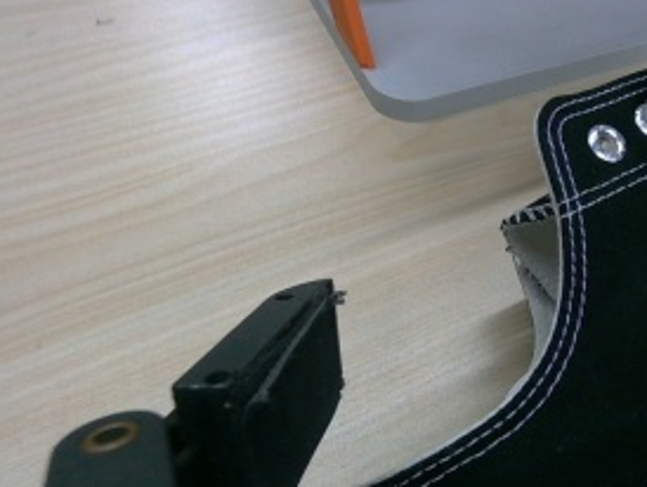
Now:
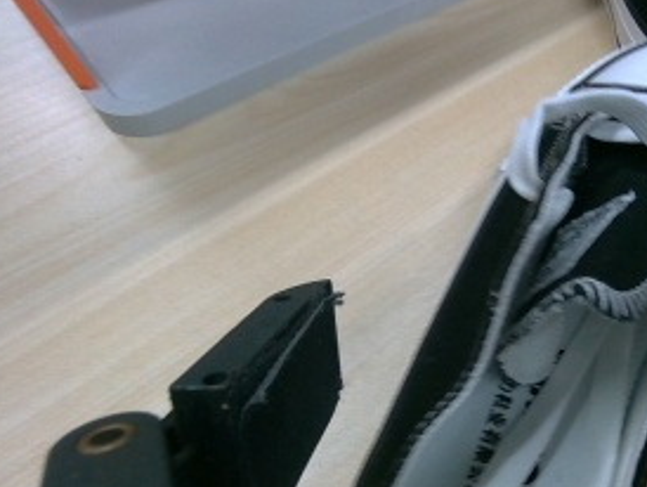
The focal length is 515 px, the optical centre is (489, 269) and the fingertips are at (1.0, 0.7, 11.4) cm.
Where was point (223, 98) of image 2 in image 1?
[478, 99]
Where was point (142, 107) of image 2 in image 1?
[408, 94]
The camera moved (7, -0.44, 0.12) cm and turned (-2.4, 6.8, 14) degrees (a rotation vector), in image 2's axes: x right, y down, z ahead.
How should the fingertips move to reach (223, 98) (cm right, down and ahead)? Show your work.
In image 1: (478, 99)
Lens distortion: small
With the camera's turn undone = (478, 99) rotated by (2.4, -6.8, -14) degrees = (371, 88)
Shift in x = 371 - 223 = 148 px
Pixels from centre = 371 - 489 = -118 px
Depth = (focal length · move right - pixels from centre · move ahead) / shift = (515 · 7 - (-118) · 0.12) / 148 = (3605 - (-14.16)) / 148 = 3619.16 / 148 = 24.5 cm
Right of the camera = (x - centre x) · depth / focal length = (223 - 489) · 24.5 / 515 = -12.7 cm
Down from the camera = (y - centre y) · depth / focal length = (98 - 269) · 24.5 / 515 = -8.1 cm
From the fingertips = (right, down, depth) - fingertips = (-12.7, -8.1, 24.5) - (1.0, 0.7, 11.4) = (-13.7, -8.8, 13.1) cm
Would closing now pinch that exact spot? no
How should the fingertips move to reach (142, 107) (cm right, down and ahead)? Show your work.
In image 1: (408, 94)
Lens distortion: small
With the camera's turn undone = (408, 94) rotated by (2.4, -6.8, -14) degrees = (298, 98)
Shift in x = 298 - 142 = 156 px
Pixels from centre = 298 - 489 = -191 px
Depth = (focal length · move right - pixels from centre · move ahead) / shift = (515 · 7 - (-191) · 0.12) / 156 = (3605 - (-22.92)) / 156 = 3627.92 / 156 = 23.3 cm
Right of the camera ≈ -15.9 cm
Down from the camera ≈ -7.4 cm
From the fingertips = (right, down, depth) - fingertips = (-15.9, -7.4, 23.3) - (1.0, 0.7, 11.4) = (-16.9, -8.1, 11.9) cm
Would closing now pinch that exact spot? no
